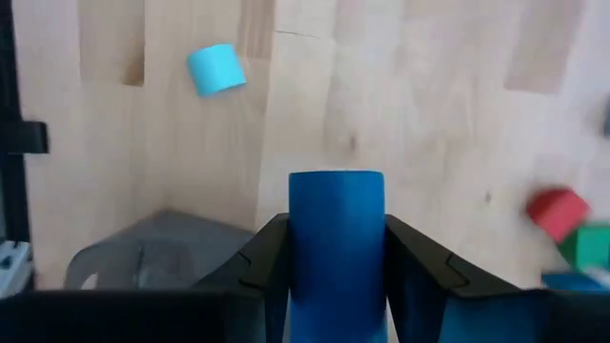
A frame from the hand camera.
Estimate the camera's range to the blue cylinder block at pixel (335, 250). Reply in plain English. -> Close to 8.4 centimetres.
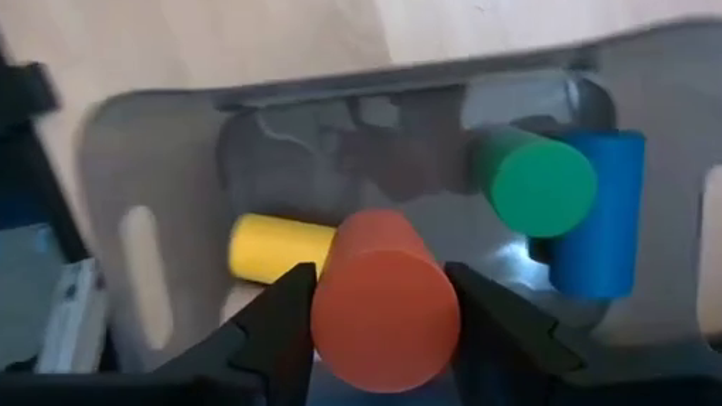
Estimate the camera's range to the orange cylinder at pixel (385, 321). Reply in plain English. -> Close to 8.5 centimetres.
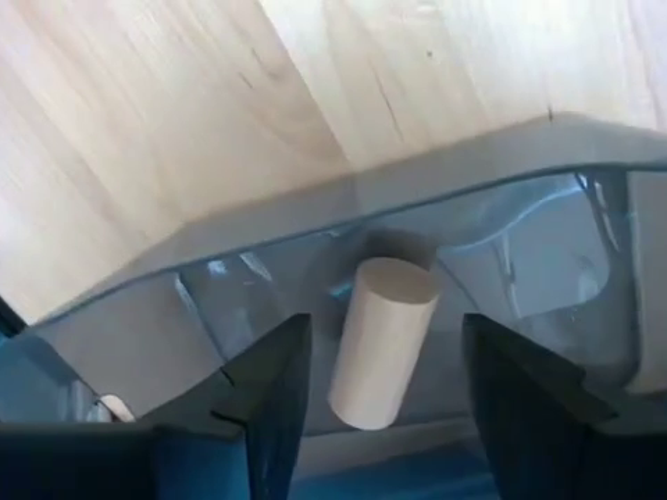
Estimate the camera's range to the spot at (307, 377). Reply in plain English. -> Close to 9.6 centimetres.
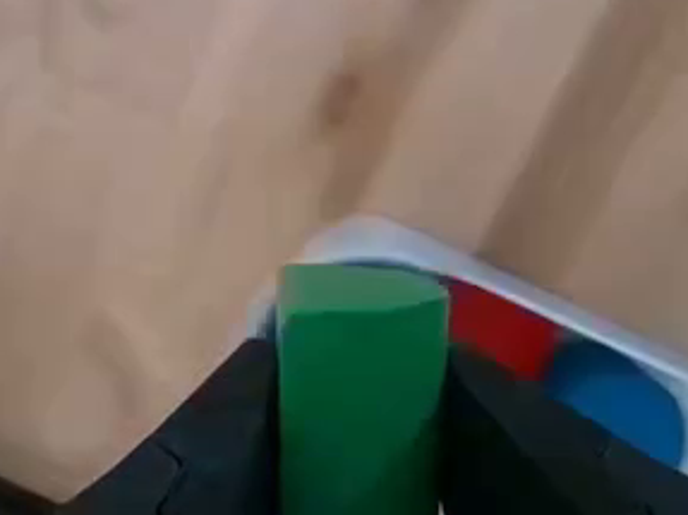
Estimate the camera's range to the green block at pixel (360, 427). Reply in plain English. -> Close to 8.9 centimetres.
